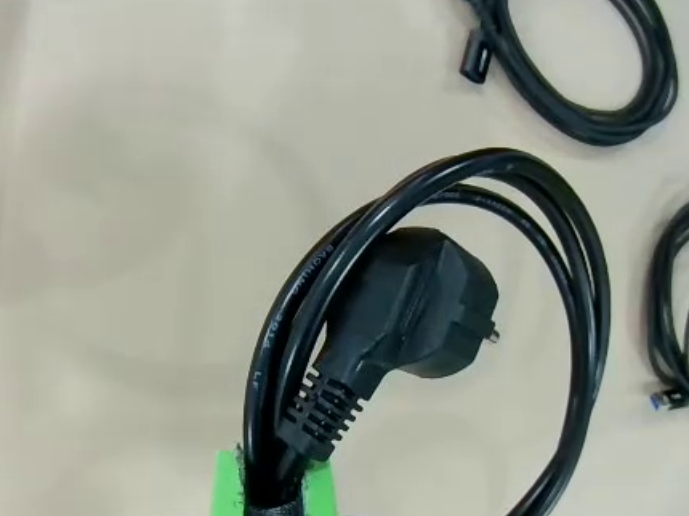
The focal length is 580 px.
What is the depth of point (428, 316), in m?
0.128
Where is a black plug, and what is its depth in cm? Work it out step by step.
Location: (412, 311)
Opposite edges: (277, 431), (474, 258)
Size in pixels = √((474 - 277)² + (431 - 258)²) = 262 px
True size ≈ 6.1 cm
Distance from the camera = focal length × true size / size in pixels = 580 × 6.1 / 262 = 13.5 cm
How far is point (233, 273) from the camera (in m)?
0.306
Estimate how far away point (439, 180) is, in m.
0.138
